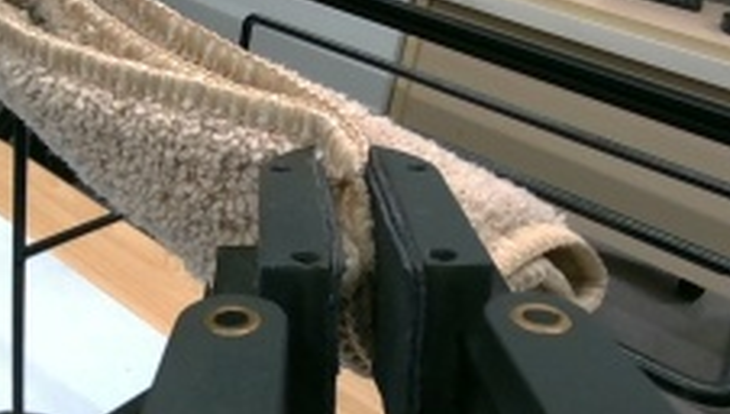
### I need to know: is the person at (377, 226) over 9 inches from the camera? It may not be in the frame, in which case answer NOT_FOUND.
NOT_FOUND

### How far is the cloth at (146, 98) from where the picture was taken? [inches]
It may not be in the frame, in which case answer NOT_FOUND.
4.2

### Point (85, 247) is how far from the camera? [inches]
22.3

